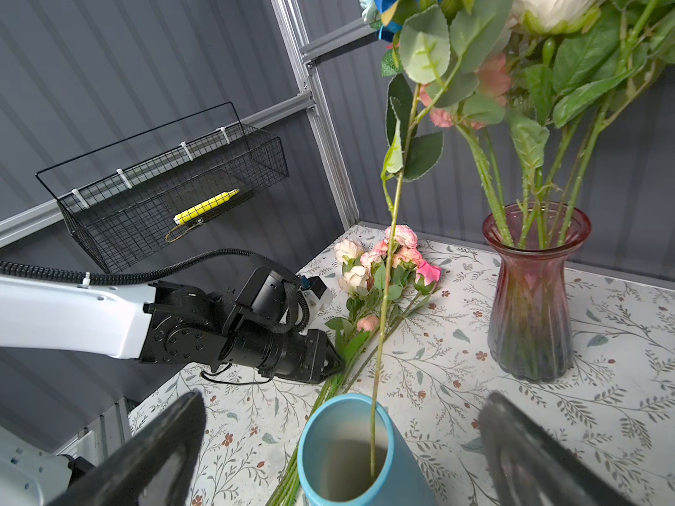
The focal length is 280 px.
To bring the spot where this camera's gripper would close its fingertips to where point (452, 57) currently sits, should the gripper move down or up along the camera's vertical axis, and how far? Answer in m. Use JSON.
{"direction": "up", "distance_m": 0.159}

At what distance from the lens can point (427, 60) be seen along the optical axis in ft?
0.549

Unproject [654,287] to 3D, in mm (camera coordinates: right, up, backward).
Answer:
(496, -50, -431)

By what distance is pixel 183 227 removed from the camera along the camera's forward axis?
1.741ft

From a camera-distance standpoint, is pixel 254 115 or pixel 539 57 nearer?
pixel 539 57

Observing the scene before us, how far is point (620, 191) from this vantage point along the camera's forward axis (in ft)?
1.392

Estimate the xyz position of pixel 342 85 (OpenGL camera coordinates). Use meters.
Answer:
(0.014, 0.400, -0.719)

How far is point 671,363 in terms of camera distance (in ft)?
1.154

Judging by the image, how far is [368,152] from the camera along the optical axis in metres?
0.776

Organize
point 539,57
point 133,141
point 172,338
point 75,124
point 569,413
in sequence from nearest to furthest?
point 539,57 < point 172,338 < point 569,413 < point 75,124 < point 133,141

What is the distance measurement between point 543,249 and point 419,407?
0.867 feet

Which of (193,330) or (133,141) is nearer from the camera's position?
(193,330)

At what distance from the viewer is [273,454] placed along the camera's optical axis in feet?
1.423

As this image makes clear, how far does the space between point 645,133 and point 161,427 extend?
0.587 meters

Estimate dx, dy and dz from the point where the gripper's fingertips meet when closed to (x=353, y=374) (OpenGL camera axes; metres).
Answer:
(0.024, -0.146, -0.397)

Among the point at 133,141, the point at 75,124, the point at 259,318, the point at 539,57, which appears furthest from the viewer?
the point at 133,141

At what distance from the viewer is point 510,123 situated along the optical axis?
23.9 centimetres

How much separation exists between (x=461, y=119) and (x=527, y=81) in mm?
55

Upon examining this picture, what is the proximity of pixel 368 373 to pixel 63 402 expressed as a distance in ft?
1.979

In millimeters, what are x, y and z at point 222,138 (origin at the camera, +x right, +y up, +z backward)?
(-264, 245, -658)

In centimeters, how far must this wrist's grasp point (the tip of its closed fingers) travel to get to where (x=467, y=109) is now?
25.4

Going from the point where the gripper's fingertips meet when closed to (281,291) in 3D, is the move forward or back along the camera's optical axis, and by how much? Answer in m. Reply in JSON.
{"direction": "forward", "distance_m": 0.232}

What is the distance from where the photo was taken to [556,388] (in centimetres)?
37.4

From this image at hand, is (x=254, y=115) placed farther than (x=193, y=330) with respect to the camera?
Yes

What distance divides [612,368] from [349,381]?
36.9 centimetres

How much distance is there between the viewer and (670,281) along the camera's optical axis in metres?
0.442

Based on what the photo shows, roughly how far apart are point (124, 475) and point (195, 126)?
0.709m
